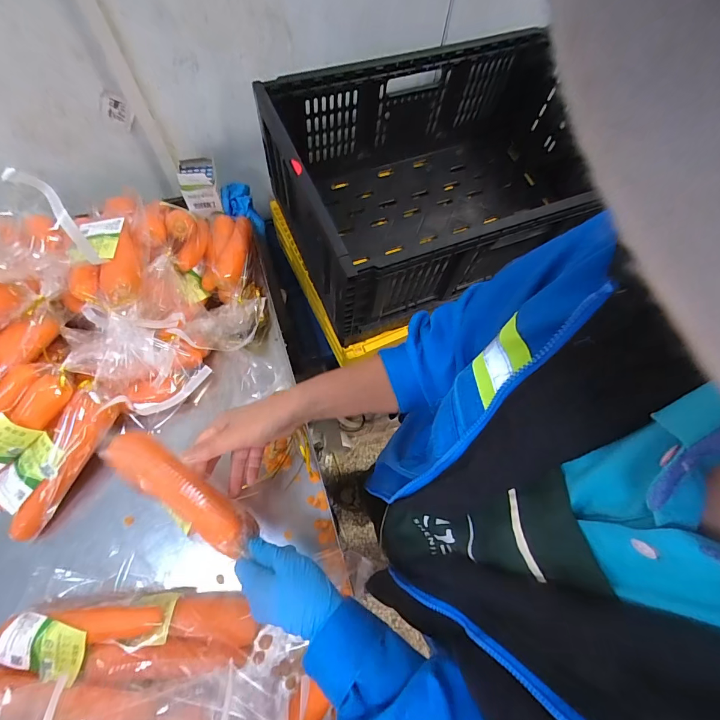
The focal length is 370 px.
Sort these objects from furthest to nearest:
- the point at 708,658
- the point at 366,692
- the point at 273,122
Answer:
the point at 273,122 > the point at 366,692 > the point at 708,658

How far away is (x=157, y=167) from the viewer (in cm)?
74.3

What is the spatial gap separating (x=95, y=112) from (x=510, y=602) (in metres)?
0.88

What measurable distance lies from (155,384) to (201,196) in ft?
1.14

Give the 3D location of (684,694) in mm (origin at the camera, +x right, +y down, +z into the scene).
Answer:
(138, 142, 158)

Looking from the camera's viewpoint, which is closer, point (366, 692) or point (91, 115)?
point (366, 692)

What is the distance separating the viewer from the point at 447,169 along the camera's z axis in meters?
0.84

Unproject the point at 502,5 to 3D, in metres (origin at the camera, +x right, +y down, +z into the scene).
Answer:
(0.256, -0.639, 0.671)

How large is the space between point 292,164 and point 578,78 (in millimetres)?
628

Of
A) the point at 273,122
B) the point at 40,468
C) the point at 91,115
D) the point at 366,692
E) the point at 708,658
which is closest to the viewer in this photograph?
the point at 708,658

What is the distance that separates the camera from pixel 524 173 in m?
0.82

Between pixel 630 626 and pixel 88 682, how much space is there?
0.52 m

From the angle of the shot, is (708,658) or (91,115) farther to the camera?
(91,115)

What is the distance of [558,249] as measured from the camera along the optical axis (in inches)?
10.49

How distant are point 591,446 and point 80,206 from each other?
953 millimetres

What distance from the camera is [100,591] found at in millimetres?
467

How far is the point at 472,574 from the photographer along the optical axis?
0.962 ft

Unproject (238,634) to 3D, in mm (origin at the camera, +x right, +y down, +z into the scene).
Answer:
(-142, 320, 433)

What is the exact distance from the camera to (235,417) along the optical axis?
16.08 inches

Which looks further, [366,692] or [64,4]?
[64,4]

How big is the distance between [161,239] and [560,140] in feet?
2.61

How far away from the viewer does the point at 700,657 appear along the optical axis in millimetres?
160

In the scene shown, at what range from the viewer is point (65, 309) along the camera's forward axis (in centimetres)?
52.6
